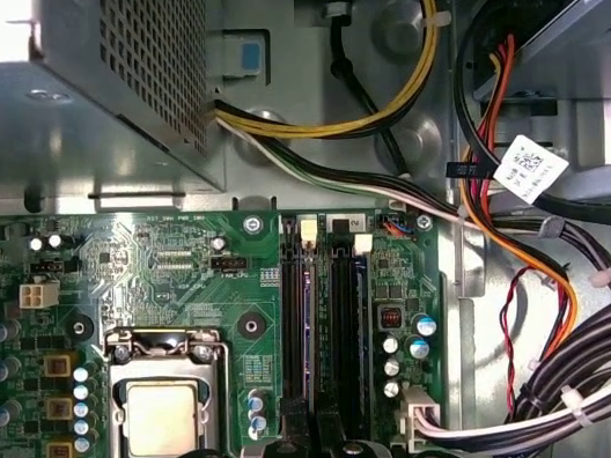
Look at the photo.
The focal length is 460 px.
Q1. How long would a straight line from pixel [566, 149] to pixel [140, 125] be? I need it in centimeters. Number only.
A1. 18.7

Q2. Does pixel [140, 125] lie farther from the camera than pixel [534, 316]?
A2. Nope.

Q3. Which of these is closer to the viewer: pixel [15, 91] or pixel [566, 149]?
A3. pixel [15, 91]

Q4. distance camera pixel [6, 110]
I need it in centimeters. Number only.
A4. 7.4

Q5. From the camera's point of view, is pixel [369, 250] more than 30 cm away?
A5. Nope.

